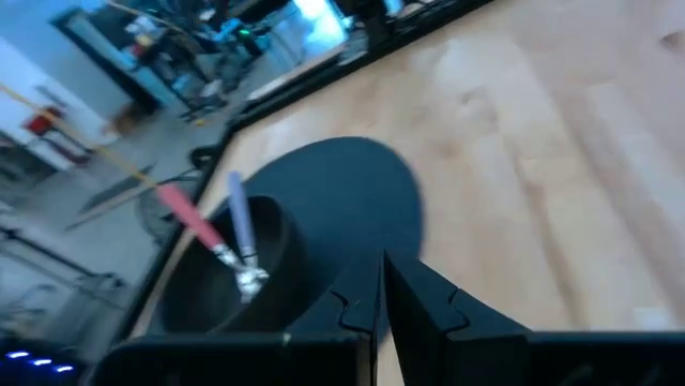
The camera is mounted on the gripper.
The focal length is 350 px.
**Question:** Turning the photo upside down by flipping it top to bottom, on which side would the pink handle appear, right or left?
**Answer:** left

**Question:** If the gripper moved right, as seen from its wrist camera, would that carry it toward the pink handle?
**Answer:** no

